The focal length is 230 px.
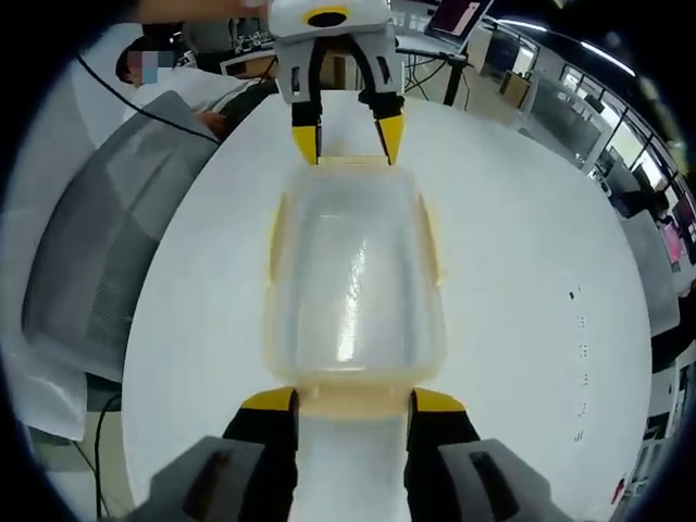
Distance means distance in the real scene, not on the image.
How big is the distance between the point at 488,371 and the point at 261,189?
33.8 cm

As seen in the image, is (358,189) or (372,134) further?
(372,134)

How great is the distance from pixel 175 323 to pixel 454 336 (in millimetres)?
288

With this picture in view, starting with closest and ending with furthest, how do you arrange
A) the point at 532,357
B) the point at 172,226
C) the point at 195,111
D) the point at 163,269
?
the point at 532,357
the point at 163,269
the point at 172,226
the point at 195,111

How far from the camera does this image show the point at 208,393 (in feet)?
0.552

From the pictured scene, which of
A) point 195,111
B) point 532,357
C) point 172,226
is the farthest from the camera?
point 195,111

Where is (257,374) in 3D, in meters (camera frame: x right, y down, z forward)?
(-0.082, 0.085, 0.180)

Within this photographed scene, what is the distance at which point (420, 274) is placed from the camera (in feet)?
0.707

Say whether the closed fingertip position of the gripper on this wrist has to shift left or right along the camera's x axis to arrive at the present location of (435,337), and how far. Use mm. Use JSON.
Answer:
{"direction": "right", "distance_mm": 68}

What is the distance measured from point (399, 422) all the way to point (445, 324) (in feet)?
0.327

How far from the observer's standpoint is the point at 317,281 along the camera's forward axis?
21.3 centimetres

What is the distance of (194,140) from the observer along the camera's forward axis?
27.4cm

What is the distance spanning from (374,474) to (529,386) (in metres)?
0.183

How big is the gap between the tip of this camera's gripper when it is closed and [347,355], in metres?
0.058

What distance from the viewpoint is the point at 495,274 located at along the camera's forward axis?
224 mm

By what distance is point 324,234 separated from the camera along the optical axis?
0.236m

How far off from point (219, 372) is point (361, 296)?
0.507 feet

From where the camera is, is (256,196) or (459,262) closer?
(459,262)

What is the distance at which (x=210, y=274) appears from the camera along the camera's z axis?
219 millimetres

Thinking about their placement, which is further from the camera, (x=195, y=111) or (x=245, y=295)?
(x=195, y=111)

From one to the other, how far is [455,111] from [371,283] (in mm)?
524

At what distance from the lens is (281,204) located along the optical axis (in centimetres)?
25.6

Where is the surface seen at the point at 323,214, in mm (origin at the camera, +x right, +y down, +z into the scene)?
(-29, -71, 247)

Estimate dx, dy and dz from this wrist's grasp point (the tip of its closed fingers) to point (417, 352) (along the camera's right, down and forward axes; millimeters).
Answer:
(49, 10, 63)

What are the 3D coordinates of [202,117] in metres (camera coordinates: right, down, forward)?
(-0.481, -0.529, 0.495)

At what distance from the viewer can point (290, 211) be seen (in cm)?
25.1

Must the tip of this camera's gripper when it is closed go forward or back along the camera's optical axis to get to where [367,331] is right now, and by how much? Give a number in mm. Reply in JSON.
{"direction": "forward", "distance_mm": 67}
